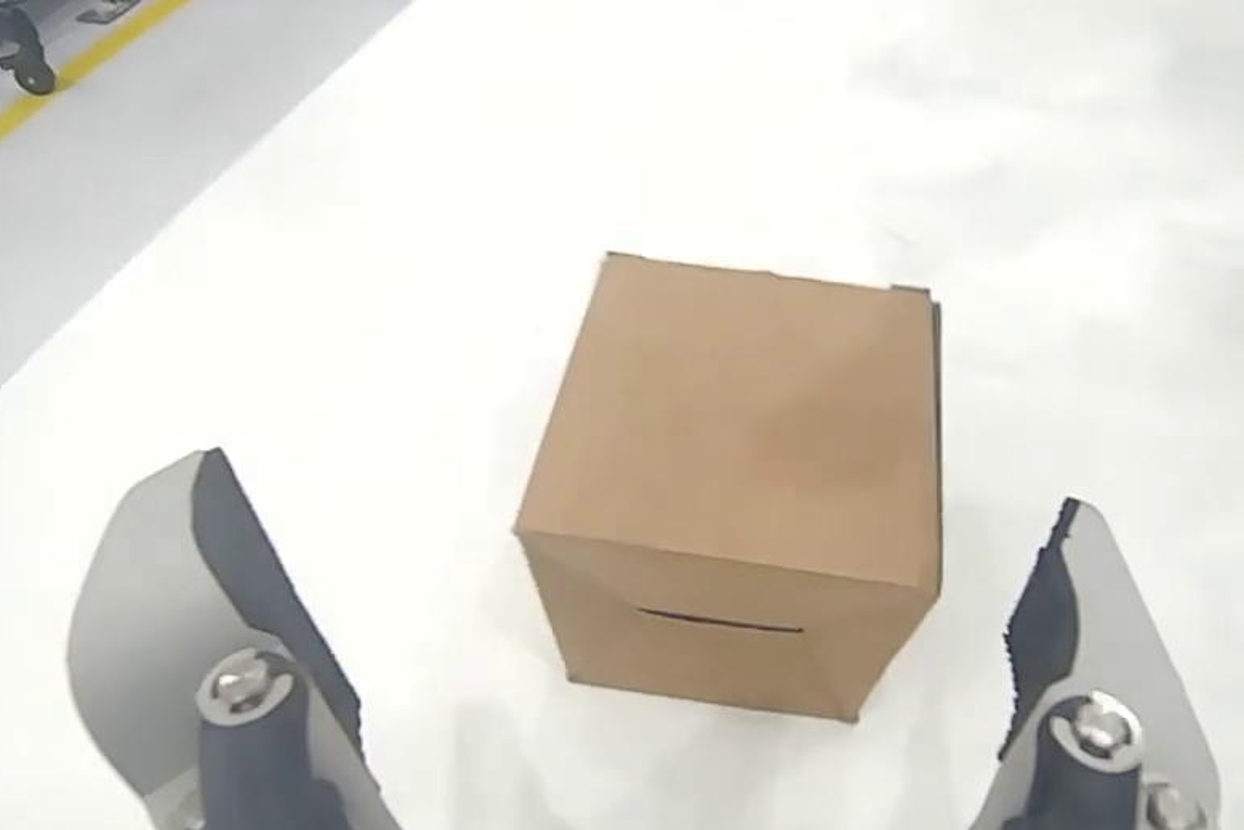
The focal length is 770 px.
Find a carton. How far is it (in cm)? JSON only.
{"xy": [746, 487], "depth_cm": 15.0}
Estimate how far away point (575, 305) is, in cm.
28.9
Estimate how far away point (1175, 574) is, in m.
0.226
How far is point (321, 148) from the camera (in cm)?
34.6
